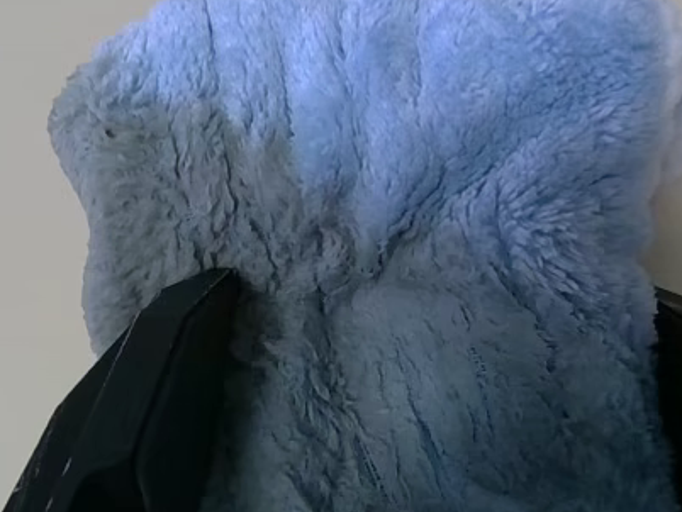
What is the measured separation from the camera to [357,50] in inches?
3.95

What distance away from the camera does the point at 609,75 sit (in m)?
0.091

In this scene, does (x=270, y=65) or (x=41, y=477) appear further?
(x=270, y=65)

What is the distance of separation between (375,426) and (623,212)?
46 millimetres

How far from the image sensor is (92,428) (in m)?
0.077

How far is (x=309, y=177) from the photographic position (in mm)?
101

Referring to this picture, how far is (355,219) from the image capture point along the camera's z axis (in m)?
0.100

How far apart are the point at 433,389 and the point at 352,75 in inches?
1.88

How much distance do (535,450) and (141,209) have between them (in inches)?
2.73

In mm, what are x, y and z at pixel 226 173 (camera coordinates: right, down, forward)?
(-18, -13, 105)

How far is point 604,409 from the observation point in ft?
0.298

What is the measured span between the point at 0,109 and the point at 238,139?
0.330ft

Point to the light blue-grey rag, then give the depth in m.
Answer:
(387, 168), 0.098 m

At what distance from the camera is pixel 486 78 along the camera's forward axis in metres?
0.094

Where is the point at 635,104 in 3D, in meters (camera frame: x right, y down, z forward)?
(0.041, -0.021, 0.091)

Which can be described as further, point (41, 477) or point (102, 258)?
point (102, 258)

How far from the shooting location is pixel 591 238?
0.304 ft

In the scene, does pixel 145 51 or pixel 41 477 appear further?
pixel 145 51
